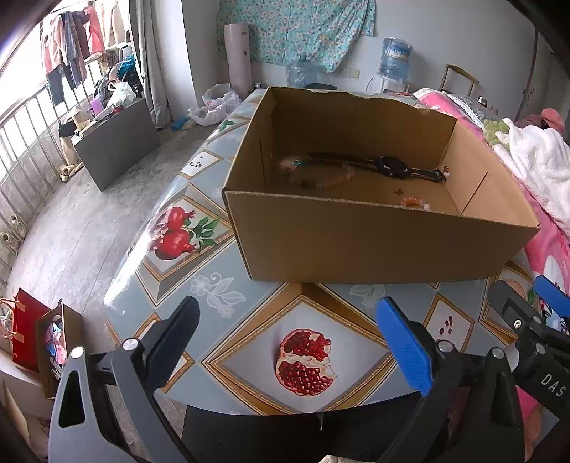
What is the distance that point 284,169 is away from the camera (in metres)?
0.295

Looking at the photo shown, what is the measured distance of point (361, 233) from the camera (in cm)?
13.3

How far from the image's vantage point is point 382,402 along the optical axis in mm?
140

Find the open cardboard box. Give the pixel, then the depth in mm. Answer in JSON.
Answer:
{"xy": [374, 246], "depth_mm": 144}

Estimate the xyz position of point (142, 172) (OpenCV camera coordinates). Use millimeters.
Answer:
(-875, -417, 1096)

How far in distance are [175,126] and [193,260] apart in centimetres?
159.6

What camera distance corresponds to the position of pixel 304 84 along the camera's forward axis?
1466 millimetres

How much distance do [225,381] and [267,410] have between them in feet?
0.148

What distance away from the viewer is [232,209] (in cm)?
12.7

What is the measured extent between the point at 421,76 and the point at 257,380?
2.295 meters

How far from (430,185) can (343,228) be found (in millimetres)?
265

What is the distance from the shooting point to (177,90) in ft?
4.070

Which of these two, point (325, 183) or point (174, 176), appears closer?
point (325, 183)

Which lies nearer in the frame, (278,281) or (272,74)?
(278,281)

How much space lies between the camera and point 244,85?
4.907ft

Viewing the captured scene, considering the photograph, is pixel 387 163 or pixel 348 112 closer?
pixel 348 112

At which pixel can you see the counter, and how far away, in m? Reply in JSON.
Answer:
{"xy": [227, 285], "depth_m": 0.205}

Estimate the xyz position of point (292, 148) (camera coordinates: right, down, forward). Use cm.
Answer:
(1.1, -13.9, 31.0)

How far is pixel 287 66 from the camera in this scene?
140.0 centimetres
